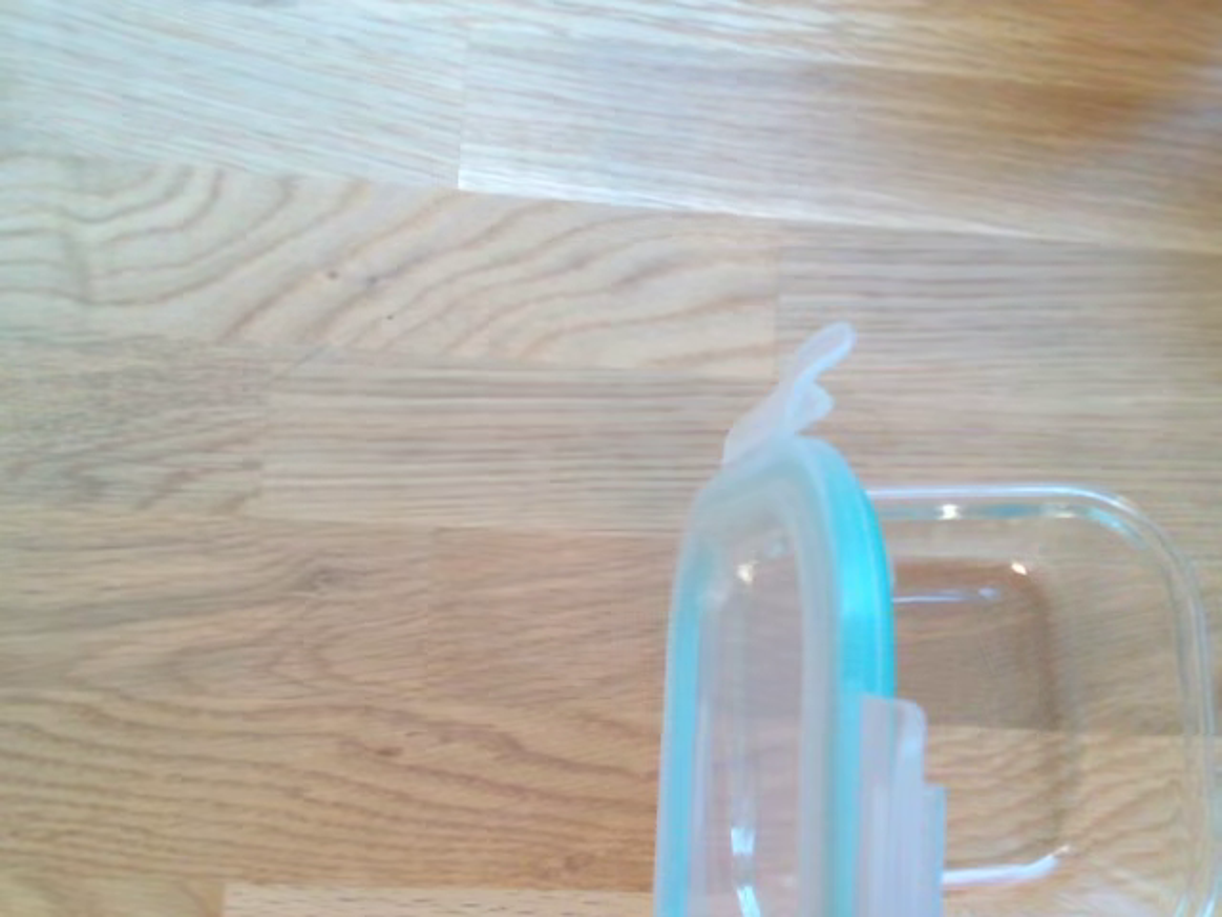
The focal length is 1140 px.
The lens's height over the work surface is 34.1 centimeters.
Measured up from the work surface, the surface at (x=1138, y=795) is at 0.0 centimeters.
